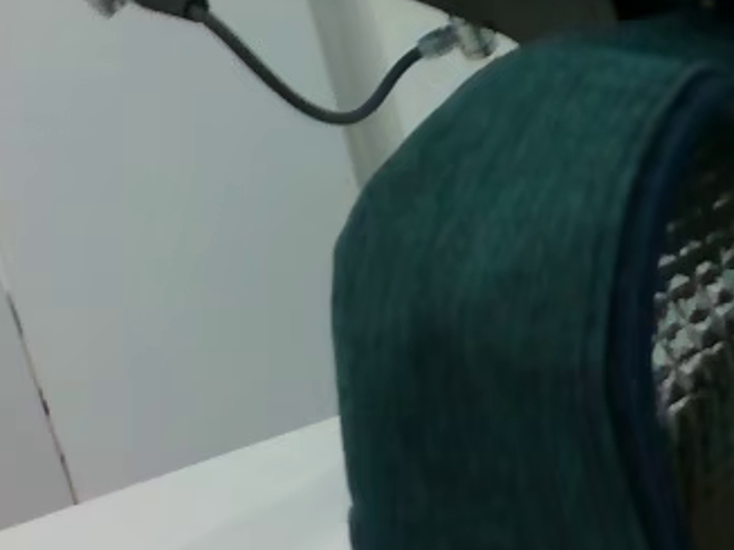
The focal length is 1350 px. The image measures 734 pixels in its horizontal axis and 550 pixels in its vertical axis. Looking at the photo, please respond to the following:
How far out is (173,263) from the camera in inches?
48.79

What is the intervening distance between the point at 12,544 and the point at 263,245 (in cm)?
57.0

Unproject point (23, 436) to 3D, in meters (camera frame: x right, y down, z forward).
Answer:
(-0.319, 0.151, 1.287)

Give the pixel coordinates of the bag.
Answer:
(524,407)

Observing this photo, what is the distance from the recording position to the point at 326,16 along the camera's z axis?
116.6cm

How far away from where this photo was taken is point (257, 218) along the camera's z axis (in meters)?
1.221

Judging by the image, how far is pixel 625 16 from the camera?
27.1 cm

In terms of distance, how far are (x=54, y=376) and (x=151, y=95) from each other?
0.283 m

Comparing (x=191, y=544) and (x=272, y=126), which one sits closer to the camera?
(x=191, y=544)

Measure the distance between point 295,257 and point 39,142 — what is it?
0.243m

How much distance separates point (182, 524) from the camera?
662mm

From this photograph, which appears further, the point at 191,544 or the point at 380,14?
the point at 380,14

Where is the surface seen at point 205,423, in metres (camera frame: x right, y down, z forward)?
(-0.151, 0.139, 1.279)

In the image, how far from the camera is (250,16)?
3.812 ft

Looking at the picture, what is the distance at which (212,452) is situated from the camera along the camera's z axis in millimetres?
1283

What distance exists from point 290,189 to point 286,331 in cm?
13.4

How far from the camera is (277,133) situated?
1.195 meters
